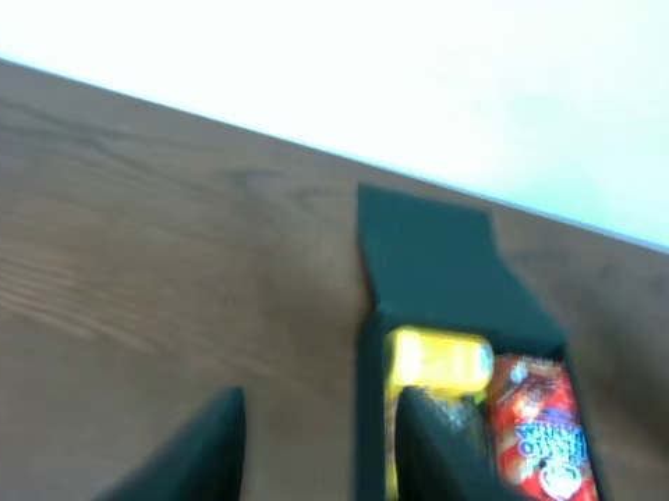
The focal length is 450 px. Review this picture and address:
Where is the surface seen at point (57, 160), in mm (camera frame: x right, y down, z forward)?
(-329, -107, 522)

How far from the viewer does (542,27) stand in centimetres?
53.2

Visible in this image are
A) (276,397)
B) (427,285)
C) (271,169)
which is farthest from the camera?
(271,169)

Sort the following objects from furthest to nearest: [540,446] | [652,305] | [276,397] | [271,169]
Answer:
[652,305] > [271,169] > [276,397] > [540,446]

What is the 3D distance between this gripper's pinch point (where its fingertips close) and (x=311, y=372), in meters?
0.371

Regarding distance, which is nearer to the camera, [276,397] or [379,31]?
[276,397]

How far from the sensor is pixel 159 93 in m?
0.631

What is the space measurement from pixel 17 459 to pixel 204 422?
0.383 meters

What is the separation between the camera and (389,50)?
564 millimetres

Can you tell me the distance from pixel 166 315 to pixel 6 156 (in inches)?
11.05

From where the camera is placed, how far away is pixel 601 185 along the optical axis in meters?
0.679

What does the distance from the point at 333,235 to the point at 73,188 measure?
0.309m

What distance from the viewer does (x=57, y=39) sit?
58.4 cm

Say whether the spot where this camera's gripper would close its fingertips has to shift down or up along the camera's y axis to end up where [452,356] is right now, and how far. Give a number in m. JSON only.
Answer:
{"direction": "down", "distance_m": 0.064}

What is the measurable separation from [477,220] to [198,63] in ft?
1.440

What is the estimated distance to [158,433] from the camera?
386 mm

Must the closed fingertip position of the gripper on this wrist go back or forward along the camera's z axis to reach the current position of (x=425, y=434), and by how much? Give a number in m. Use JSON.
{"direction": "back", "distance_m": 0.024}

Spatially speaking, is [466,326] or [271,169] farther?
[271,169]

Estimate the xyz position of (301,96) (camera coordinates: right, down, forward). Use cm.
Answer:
(-4.5, -21.0, 61.6)

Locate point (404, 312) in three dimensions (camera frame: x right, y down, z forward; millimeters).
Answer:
(65, 58, 428)

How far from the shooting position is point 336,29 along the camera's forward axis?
1.806ft

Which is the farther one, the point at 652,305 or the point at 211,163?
the point at 652,305

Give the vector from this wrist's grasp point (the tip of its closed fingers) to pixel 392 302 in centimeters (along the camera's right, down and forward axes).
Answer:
(5.9, 1.6, 34.1)

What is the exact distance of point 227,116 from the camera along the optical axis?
644 millimetres

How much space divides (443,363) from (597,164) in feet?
1.408

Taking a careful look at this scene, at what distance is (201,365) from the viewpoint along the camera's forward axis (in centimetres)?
43.0

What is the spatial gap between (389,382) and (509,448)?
0.373 feet
